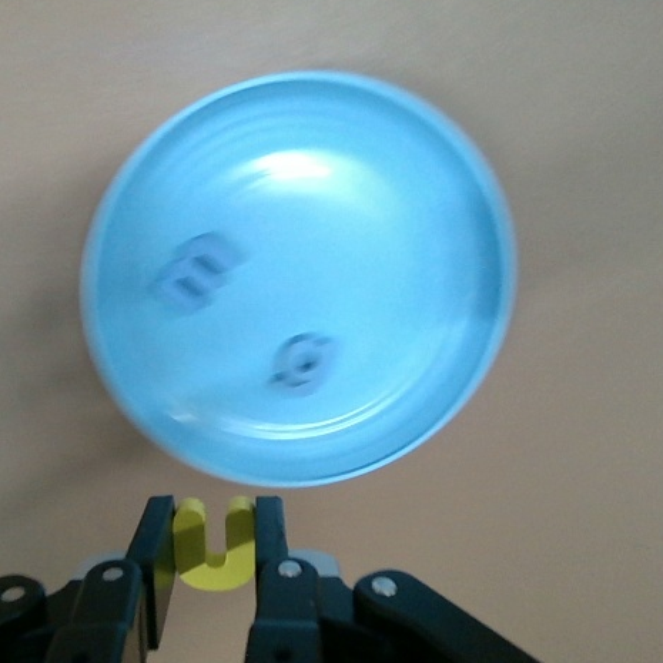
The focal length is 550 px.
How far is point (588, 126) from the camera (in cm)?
26.2
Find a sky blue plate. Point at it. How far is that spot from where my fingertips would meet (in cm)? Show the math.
Where the fingertips would meet: pixel (214, 523), depth: about 16.4 cm
Sky blue plate: pixel (297, 288), depth: about 27.2 cm
Ahead = object depth - fingertip depth = 27.2 - 16.4 = 10.8 cm
Right of the fingertips: about 3.4 cm
Down from the fingertips: about -7.7 cm
Distance = sqrt(ahead^2 + right^2 + down^2) = sqrt(10.8^2 + 3.4^2 + (-7.7)^2) = 13.7 cm
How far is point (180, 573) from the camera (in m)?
0.159
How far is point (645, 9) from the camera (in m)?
0.247
